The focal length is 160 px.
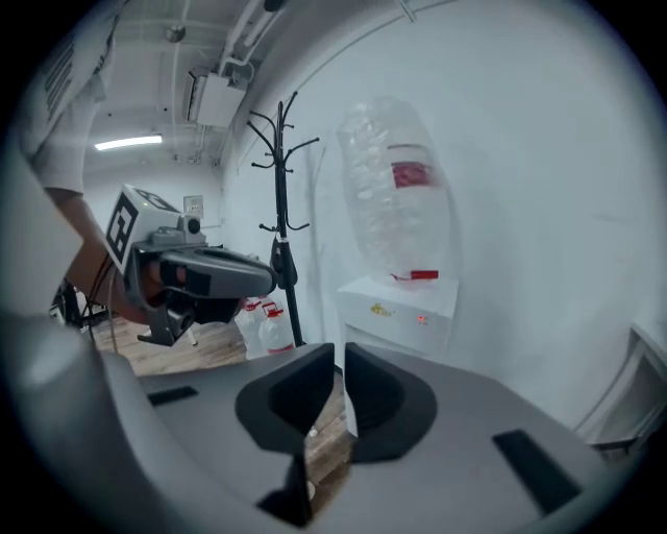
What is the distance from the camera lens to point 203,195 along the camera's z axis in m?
3.05

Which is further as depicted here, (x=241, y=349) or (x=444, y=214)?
(x=241, y=349)

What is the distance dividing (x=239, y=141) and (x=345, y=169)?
112.79 inches

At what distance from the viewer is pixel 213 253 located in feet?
0.50

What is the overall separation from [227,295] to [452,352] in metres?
0.72

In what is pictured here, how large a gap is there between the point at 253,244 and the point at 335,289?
1426 millimetres

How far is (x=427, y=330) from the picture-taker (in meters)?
0.29

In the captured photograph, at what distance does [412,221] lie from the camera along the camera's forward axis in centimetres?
32.5

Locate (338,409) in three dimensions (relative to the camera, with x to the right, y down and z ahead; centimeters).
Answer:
(0.7, 89.4, 76.9)

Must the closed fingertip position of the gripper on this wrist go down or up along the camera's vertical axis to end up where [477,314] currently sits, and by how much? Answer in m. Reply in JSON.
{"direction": "down", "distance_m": 0.116}

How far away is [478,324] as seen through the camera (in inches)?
16.27

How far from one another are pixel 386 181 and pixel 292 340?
3.679 ft

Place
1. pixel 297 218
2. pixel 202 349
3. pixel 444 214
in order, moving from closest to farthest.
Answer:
1. pixel 444 214
2. pixel 297 218
3. pixel 202 349

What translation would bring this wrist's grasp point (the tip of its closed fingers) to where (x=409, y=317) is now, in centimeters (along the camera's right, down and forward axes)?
(16.2, 6.1, 20.5)

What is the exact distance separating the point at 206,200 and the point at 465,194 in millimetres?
4786

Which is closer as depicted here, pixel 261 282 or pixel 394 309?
pixel 261 282

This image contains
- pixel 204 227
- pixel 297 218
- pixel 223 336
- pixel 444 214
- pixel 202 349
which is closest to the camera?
pixel 444 214

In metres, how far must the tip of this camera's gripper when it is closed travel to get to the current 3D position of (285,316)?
1.08

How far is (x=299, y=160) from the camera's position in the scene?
0.94 meters

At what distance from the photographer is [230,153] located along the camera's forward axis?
2.36 metres

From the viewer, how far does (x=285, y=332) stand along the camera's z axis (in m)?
1.02

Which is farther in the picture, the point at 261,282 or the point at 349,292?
the point at 349,292

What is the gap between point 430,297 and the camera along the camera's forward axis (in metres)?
0.33

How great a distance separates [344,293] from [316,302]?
0.69m

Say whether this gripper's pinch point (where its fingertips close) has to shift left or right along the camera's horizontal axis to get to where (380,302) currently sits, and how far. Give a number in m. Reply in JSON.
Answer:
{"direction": "right", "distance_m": 0.110}

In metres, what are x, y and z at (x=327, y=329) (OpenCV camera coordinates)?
(-0.064, 0.448, 1.046)

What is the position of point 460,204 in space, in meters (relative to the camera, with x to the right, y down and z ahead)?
(0.398, -0.193, 0.415)
